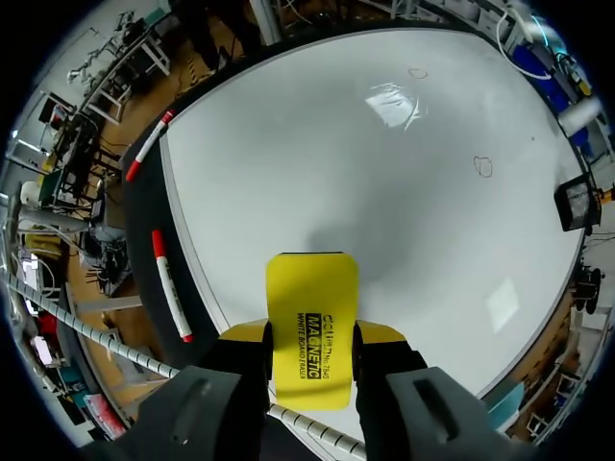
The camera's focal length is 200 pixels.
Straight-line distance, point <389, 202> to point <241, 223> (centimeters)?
I'd say 14.5 centimeters.
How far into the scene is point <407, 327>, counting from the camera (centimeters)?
16.1 centimeters from the camera.
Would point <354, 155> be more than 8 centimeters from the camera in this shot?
yes
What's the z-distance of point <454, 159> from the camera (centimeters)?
About 17.5 centimeters from the camera.
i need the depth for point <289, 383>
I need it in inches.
3.5 inches from the camera.
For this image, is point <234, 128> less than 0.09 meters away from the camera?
no
